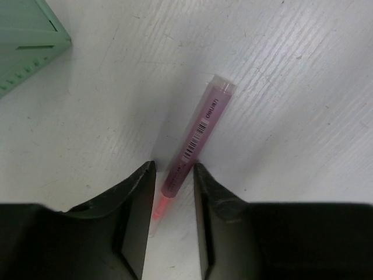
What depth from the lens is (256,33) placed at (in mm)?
116

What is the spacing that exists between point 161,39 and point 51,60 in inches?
2.48

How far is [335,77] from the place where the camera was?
0.399 ft

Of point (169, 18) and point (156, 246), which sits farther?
point (156, 246)

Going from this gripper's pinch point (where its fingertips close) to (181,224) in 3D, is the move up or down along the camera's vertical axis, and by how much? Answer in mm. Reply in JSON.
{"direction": "down", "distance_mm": 45}

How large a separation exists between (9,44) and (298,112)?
0.141 meters

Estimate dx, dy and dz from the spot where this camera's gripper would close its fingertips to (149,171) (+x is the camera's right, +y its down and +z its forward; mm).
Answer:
(-14, 1, -14)

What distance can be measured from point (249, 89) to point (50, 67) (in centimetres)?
11.3

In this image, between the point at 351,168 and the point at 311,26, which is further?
the point at 351,168

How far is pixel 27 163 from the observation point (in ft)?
0.518

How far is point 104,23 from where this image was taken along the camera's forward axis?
4.65 inches

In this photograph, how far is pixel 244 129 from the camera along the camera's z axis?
0.451 feet

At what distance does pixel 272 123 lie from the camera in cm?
13.5

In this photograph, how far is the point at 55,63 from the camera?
0.128m

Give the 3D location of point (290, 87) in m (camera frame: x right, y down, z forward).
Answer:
(0.060, -0.030, 0.125)

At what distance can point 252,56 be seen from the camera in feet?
0.395

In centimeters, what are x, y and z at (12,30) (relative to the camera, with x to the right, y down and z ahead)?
(-6.5, -4.3, 8.8)

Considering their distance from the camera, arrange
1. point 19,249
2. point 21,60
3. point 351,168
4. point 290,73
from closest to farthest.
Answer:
1. point 19,249
2. point 21,60
3. point 290,73
4. point 351,168

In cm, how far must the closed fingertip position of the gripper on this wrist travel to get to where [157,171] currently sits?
1.2

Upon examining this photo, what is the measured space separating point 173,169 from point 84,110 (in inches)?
2.61

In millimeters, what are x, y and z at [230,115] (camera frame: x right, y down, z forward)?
(28, -15, 134)

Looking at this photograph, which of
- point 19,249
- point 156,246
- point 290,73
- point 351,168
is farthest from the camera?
point 156,246

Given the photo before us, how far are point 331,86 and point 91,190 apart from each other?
0.544ft

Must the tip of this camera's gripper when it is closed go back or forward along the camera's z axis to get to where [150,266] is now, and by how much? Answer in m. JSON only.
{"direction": "forward", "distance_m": 0.044}

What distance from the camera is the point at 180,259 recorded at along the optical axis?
0.616 ft

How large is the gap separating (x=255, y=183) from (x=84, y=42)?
13.4 centimetres

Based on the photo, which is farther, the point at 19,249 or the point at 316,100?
the point at 316,100
